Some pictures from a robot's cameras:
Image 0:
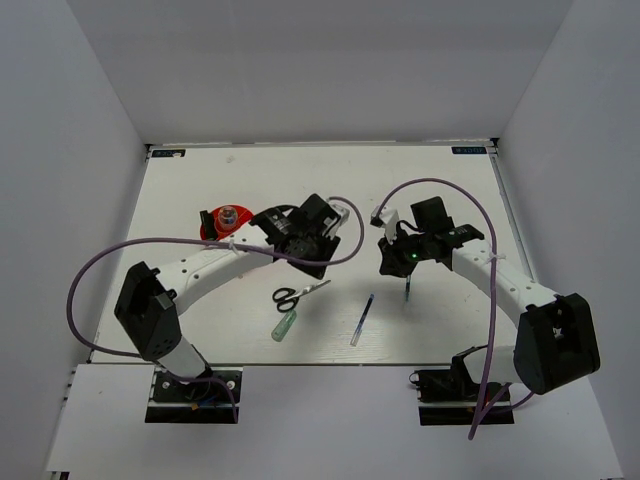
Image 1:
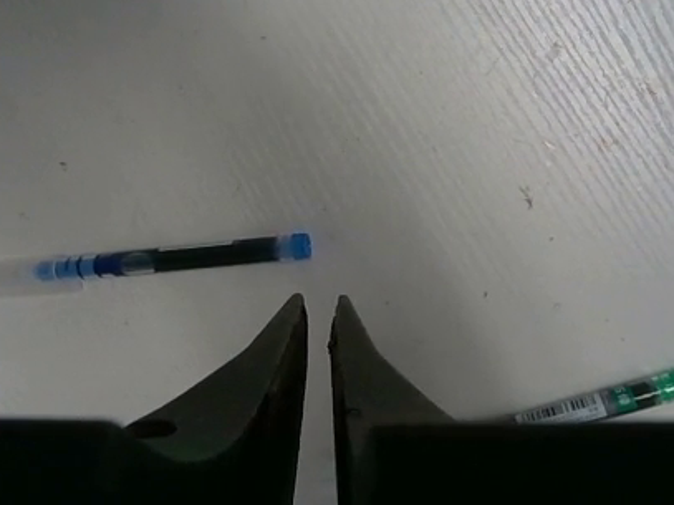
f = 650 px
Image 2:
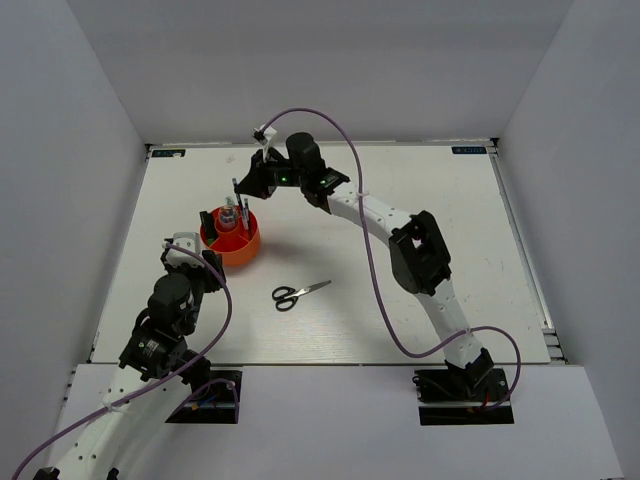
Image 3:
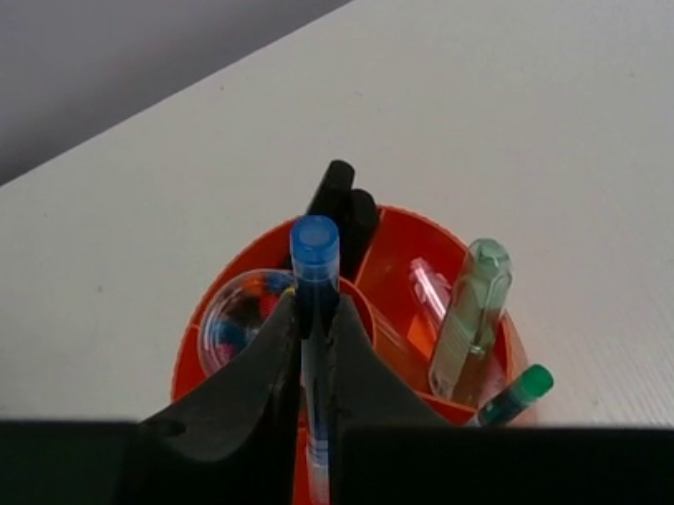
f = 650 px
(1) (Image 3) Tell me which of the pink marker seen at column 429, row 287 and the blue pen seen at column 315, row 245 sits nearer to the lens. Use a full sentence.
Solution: Of the pink marker seen at column 429, row 287 and the blue pen seen at column 315, row 245, nearest the camera position is the blue pen.
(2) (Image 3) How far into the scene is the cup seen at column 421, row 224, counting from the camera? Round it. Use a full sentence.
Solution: Measured from the camera, the cup seen at column 421, row 224 is 28 cm away.
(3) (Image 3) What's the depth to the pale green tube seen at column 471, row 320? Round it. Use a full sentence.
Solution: The camera is separated from the pale green tube seen at column 471, row 320 by 24 cm.
